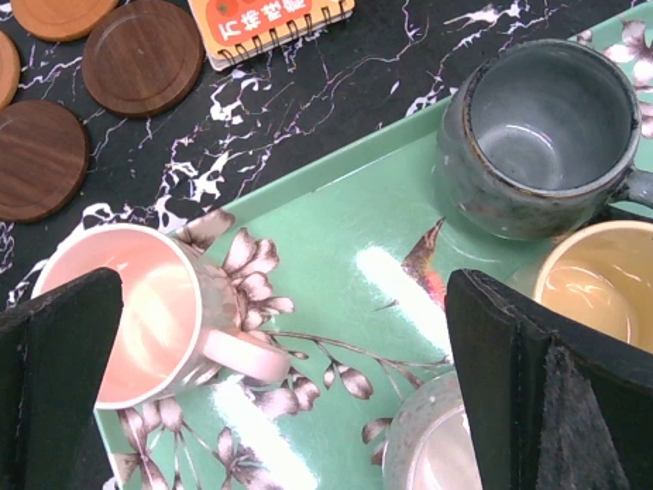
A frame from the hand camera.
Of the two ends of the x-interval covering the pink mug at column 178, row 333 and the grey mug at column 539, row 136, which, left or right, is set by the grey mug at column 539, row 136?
right
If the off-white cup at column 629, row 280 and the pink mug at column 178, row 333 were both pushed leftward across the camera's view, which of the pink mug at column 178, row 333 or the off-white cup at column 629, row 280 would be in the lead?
the pink mug
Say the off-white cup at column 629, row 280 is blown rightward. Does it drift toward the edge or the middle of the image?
the edge
